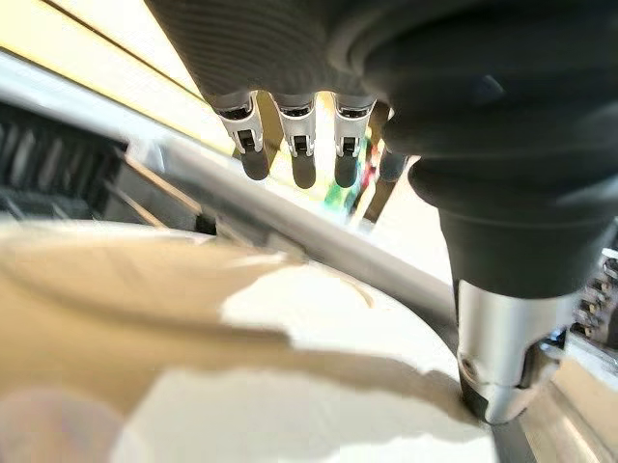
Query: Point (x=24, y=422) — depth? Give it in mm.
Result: 64 mm
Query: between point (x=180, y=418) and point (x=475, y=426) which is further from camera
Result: Point (x=475, y=426)
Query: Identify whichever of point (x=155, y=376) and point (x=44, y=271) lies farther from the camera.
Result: Point (x=44, y=271)
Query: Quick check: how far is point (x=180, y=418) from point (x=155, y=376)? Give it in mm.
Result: 15 mm
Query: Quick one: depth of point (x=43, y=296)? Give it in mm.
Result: 99 mm
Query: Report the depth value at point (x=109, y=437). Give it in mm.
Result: 67 mm
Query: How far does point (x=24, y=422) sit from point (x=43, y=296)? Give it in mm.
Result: 49 mm
